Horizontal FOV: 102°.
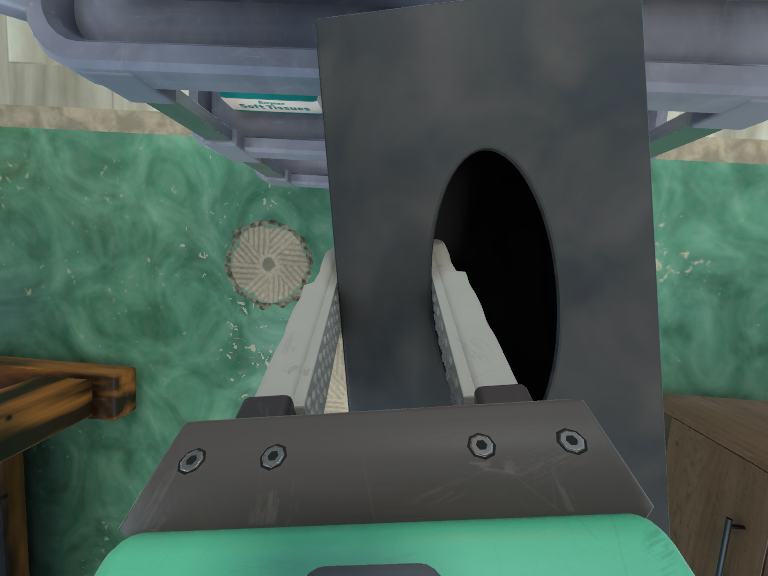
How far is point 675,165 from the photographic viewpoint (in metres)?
1.073

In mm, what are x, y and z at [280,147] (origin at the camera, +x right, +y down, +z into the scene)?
(-217, -295, 655)

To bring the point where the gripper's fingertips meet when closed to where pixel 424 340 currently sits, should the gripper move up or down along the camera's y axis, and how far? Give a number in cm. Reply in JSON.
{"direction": "down", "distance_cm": 3.7}

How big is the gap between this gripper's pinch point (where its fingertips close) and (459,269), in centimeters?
6.1

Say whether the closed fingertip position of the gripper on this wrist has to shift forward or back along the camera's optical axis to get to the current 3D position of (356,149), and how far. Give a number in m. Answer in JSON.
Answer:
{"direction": "back", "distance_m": 0.042}

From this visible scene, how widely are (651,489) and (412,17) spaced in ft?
0.686

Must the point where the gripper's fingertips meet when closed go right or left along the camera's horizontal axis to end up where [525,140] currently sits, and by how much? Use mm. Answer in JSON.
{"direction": "right", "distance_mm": 54}

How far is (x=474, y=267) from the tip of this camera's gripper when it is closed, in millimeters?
69

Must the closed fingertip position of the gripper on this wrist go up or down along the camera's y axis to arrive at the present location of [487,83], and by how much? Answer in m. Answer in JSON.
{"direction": "up", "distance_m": 0.063}

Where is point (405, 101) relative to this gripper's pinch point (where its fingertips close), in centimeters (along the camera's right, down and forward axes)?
(0.8, -5.8, -4.4)

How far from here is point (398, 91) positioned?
123mm

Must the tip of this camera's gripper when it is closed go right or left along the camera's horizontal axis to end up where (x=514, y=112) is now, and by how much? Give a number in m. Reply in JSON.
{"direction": "right", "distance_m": 0.050}

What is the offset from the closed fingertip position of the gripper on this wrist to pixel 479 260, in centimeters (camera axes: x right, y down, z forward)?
(6.1, -0.2, 3.6)

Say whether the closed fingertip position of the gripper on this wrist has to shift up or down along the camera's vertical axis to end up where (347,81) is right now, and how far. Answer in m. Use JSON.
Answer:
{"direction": "up", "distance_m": 0.066}

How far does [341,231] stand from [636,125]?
0.121m

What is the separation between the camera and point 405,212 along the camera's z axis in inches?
4.93

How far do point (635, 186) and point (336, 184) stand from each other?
116 millimetres

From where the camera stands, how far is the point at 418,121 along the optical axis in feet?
0.405

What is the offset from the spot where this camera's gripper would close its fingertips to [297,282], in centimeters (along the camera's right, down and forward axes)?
(-32.7, -0.5, 101.0)

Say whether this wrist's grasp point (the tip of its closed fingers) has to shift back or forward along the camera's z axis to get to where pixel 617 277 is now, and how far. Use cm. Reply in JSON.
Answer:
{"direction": "back", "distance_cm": 4.5}
